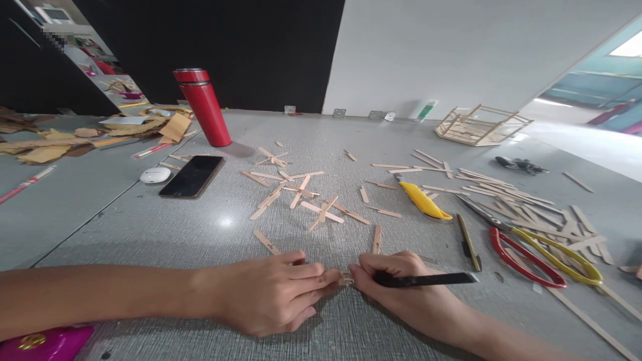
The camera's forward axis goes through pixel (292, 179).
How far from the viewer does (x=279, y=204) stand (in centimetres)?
32.0

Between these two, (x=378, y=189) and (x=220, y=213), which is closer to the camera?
(x=220, y=213)

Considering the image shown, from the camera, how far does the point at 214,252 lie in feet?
0.80

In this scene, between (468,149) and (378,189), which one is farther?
(468,149)

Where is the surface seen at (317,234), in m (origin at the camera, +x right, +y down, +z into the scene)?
(0.042, 0.122, 0.271)

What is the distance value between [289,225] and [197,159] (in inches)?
12.27

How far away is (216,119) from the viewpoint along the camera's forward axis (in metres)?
0.42

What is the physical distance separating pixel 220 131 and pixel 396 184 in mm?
484

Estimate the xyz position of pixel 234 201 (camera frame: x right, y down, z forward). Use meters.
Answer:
(-0.113, 0.059, 0.322)

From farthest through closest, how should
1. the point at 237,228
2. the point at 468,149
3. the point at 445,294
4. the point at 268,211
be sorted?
the point at 468,149 → the point at 268,211 → the point at 237,228 → the point at 445,294

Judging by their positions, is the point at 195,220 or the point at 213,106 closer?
the point at 195,220

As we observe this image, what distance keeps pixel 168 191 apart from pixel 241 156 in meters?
0.20

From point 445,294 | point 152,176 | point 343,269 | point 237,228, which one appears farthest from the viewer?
point 152,176

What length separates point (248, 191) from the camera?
1.123 ft

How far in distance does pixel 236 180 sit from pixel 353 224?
0.891 feet

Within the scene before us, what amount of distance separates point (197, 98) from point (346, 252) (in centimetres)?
50.3

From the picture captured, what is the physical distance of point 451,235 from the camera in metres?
0.28

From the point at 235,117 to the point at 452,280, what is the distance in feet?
2.59

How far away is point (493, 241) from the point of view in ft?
0.89

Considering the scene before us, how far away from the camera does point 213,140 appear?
46.8 cm

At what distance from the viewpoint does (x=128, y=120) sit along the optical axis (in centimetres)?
56.3

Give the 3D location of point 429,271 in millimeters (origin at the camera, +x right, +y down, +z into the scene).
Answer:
(143, 128, 169)

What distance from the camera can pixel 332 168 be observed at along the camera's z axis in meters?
0.41
